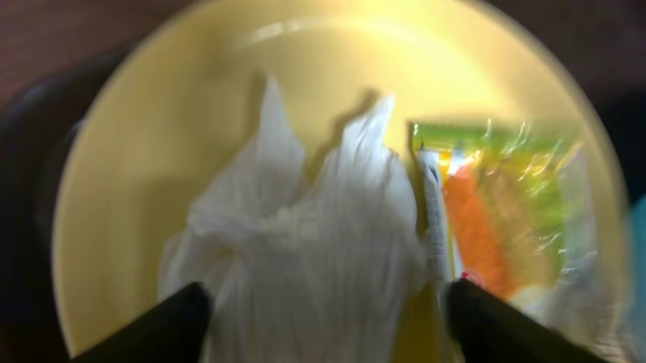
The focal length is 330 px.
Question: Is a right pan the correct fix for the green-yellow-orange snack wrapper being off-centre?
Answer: yes

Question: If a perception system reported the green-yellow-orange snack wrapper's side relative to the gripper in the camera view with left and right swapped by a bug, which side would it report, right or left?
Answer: left

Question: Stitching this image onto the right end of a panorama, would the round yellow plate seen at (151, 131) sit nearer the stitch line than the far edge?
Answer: yes

